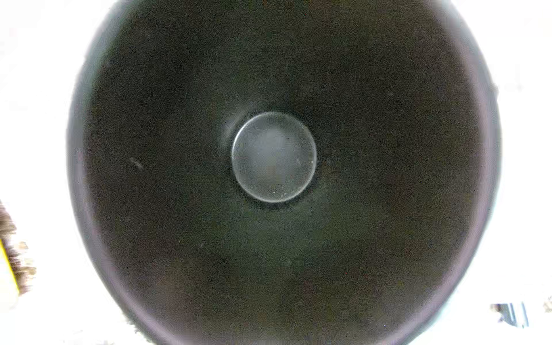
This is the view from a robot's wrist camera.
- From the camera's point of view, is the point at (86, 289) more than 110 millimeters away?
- yes
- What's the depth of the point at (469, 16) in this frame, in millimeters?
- 168 millimeters or so.
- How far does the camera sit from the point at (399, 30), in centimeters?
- 4.9 centimeters or so.
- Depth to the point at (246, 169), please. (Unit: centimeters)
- Roughly 13.0 centimeters from the viewpoint.
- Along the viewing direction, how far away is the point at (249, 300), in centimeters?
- I'd say 6.2 centimeters.
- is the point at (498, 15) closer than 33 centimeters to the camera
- yes
